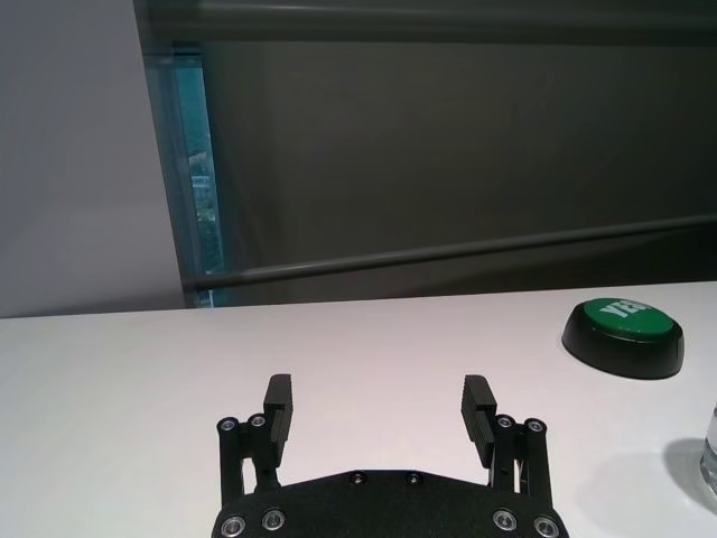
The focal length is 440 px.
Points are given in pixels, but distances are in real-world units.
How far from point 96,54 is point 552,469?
1.638ft

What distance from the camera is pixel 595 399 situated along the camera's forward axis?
0.31 metres

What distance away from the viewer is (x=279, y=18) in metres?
0.57

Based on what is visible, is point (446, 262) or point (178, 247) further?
point (446, 262)

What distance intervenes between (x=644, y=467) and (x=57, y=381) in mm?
419

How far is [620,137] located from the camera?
3.261 ft

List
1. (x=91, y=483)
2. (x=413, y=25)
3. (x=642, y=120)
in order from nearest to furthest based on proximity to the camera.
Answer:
(x=91, y=483) < (x=413, y=25) < (x=642, y=120)

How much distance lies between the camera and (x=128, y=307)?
49.5 centimetres

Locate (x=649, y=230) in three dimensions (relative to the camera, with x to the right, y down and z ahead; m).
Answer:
(0.637, -0.082, 0.941)

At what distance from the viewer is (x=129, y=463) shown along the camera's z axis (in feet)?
0.87

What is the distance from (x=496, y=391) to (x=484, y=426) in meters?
0.19

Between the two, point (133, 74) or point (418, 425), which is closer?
point (418, 425)

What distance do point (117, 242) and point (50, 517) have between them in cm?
29.9

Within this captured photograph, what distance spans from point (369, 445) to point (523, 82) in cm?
87.1

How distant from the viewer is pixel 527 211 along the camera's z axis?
1012mm

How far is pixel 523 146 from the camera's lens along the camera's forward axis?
954 millimetres

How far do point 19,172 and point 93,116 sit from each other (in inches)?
3.57

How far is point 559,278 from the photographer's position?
1.10 m

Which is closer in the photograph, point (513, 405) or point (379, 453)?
point (379, 453)

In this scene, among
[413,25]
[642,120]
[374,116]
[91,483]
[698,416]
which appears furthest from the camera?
[642,120]

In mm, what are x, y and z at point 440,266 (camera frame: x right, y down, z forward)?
(200, -5, 1022)

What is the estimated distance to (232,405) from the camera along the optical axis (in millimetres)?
316

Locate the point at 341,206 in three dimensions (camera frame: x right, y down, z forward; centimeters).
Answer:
(-2.8, -12.7, 91.0)
